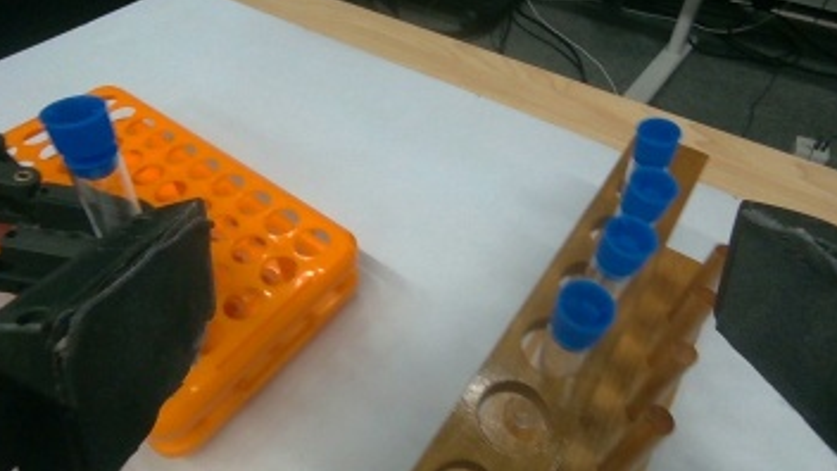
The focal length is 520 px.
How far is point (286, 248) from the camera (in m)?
0.258
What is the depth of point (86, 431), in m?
0.058
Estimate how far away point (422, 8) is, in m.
1.636
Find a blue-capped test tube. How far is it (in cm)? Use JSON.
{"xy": [72, 117], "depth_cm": 13.5}
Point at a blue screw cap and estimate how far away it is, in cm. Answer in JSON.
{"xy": [657, 132], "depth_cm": 19.8}
